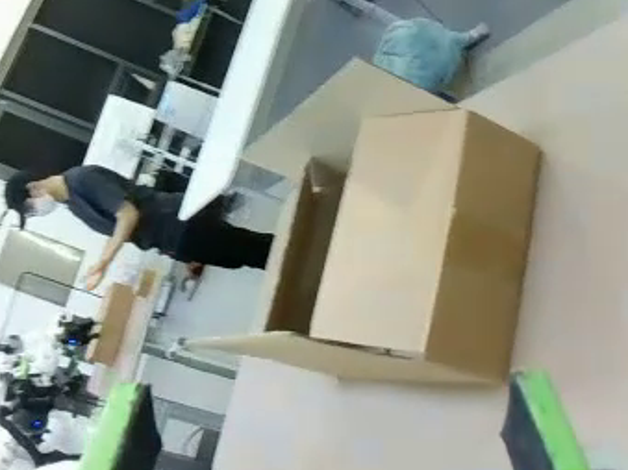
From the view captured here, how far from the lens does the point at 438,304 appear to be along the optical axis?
572mm

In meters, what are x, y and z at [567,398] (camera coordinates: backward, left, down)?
(-0.521, -0.212, 0.139)

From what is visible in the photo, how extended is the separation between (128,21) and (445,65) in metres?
4.705

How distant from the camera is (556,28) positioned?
2048 millimetres

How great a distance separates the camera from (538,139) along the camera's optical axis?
2.216 ft

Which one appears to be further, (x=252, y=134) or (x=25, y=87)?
(x=25, y=87)

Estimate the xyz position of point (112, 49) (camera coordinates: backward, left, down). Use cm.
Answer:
(-614.6, 197.4, -180.5)

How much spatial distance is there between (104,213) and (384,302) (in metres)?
2.097

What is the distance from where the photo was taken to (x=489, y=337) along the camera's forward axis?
0.593 metres

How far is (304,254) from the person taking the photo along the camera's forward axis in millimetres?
867

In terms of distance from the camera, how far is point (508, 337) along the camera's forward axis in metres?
0.606

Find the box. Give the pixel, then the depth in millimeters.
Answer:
(417, 239), 604 millimeters

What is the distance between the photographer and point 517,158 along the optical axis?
64.4cm

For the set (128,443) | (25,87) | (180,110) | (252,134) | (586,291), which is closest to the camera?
(128,443)

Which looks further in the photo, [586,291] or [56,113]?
[56,113]

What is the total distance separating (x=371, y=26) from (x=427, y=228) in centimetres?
329.5

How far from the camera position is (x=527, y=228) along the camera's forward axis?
2.091 feet

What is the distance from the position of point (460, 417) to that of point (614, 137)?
0.310m
